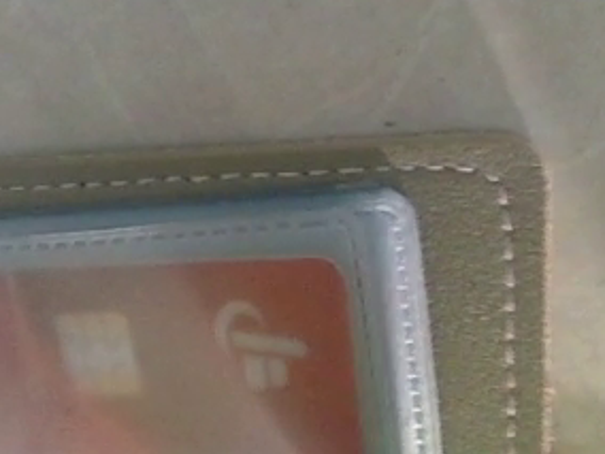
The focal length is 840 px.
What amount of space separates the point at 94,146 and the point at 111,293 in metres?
0.016

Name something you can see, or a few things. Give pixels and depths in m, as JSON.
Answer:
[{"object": "red card", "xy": [160, 359], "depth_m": 0.089}]

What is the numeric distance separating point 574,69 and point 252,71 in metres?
0.030

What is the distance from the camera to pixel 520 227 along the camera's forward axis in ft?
0.279

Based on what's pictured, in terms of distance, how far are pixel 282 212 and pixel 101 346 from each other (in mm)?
26

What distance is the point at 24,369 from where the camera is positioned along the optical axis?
0.093 metres

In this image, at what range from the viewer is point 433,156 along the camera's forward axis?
0.274 ft

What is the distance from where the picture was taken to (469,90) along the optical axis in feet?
0.264

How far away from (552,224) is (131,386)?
0.154 feet

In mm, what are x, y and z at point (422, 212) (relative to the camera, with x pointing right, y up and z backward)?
(12, 2, -85)

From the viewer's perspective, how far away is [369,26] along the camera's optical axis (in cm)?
7.9

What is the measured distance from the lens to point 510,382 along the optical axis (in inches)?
3.64

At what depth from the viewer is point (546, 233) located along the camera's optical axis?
8.5 centimetres

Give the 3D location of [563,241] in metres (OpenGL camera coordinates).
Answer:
(0.025, -0.001, -0.085)

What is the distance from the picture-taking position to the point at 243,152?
8.6cm
